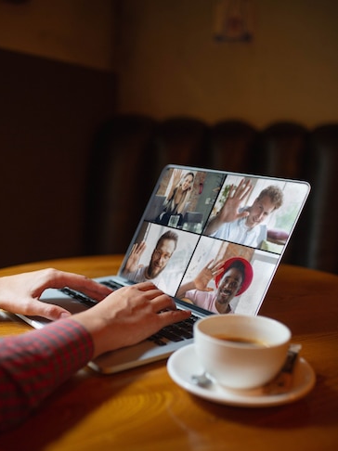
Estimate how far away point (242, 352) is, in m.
0.693
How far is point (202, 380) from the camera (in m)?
0.726
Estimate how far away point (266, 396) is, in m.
0.706
